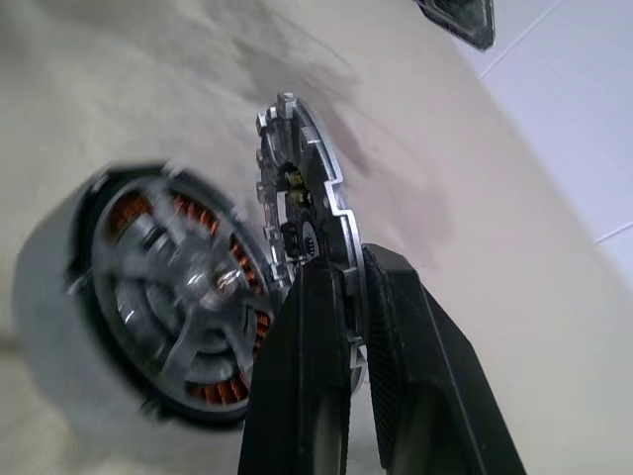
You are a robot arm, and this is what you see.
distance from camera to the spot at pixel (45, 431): 10 centimetres
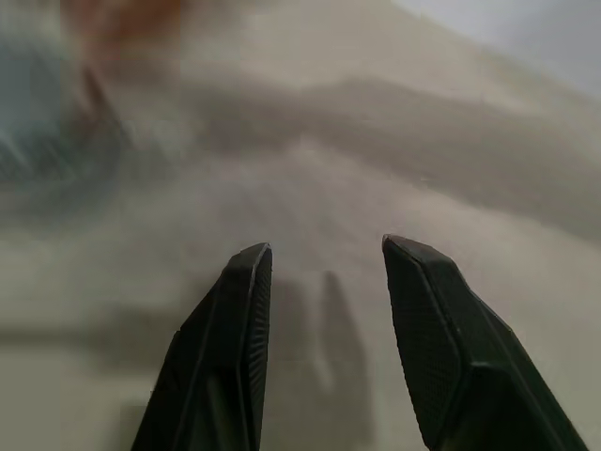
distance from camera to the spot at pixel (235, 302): 7 centimetres
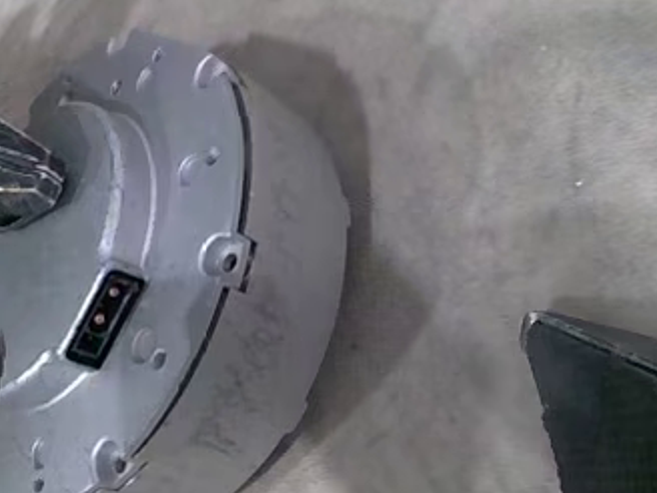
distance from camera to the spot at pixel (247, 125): 12 centimetres
